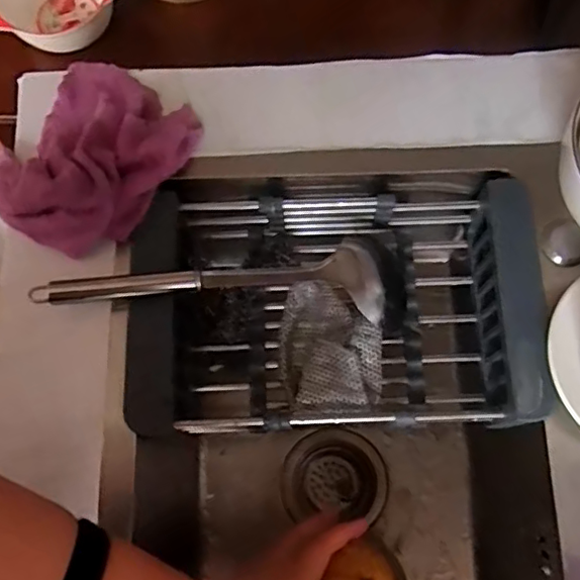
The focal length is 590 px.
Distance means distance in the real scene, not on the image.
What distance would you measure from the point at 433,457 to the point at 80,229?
0.421 m

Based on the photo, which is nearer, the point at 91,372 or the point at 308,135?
the point at 91,372

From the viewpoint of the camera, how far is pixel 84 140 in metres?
0.486

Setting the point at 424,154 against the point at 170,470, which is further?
the point at 170,470

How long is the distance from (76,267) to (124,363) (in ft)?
0.302

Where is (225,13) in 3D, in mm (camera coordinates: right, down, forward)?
(-69, -299, 653)

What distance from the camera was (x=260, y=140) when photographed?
1.747ft

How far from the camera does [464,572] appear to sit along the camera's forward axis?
0.585 m

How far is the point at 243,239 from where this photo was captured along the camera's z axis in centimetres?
57.4

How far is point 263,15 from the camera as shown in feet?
2.167

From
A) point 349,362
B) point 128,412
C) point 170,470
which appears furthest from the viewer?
point 170,470

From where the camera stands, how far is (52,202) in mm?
451

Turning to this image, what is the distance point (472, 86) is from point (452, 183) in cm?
9.1

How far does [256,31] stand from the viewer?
67.2 cm

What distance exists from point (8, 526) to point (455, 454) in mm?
470

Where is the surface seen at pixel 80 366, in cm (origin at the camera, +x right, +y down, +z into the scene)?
(-16.0, 5.9, 46.1)

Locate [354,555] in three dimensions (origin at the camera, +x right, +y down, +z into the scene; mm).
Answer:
(49, 201, 446)

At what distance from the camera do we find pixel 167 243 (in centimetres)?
51.9

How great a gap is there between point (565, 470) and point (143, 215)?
380 mm

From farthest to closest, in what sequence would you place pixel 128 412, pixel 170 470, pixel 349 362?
pixel 170 470
pixel 349 362
pixel 128 412

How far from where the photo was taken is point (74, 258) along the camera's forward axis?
0.487 metres

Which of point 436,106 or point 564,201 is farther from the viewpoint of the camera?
point 436,106

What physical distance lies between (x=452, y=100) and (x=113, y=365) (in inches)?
14.39
